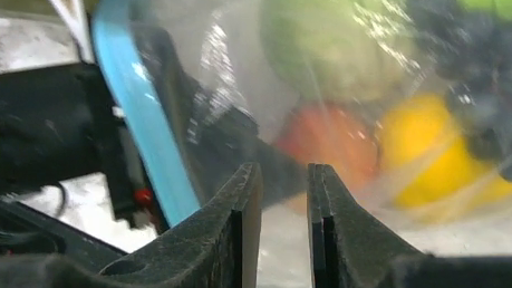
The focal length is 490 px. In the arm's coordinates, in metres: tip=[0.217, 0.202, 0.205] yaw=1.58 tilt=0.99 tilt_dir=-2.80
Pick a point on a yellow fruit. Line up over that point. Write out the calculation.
Yellow fruit: pixel (424, 152)
Where the gripper would land: (397, 153)
Gap right in the picture ≈ 0.015 m
Gap up in the picture ≈ 0.001 m
Picture right, in the arm's axes = (cos(yaw), sin(yaw)) = (cos(1.58), sin(1.58)) = (-0.009, 1.000)
Picture up, in the arm's axes = (-sin(yaw), cos(yaw)) = (-1.000, -0.009)
Move = gap right × picture right + gap up × picture up = 0.015 × (-0.009, 1.000) + 0.001 × (-1.000, -0.009) = (-0.001, 0.015) m
New position = tip + move = (0.217, 0.202) + (-0.001, 0.015) = (0.216, 0.217) m
Length of the move = √((-0.001)² + 0.015²) = 0.015 m
Lined up before the move (within 0.02 m)? 0.015 < 0.02, so yes
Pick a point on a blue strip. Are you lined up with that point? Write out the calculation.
Blue strip: pixel (115, 48)
Where the gripper would land: (397, 153)
Gap right in the picture ≈ -0.077 m
Gap up in the picture ≈ 0.045 m
Picture right, in the arm's axes = (cos(yaw), sin(yaw)) = (cos(1.58), sin(1.58)) = (-0.009, 1.000)
Picture up, in the arm's axes = (-sin(yaw), cos(yaw)) = (-1.000, -0.009)
Move = gap right × picture right + gap up × picture up = -0.077 × (-0.009, 1.000) + 0.045 × (-1.000, -0.009) = (-0.044, -0.077) m
New position = tip + move = (0.217, 0.202) + (-0.044, -0.077) = (0.173, 0.125) m
Length of the move = √((-0.044)² + (-0.077)²) = 0.089 m
Lined up (within 0.02 m)? 0.089 ≥ 0.02, so no
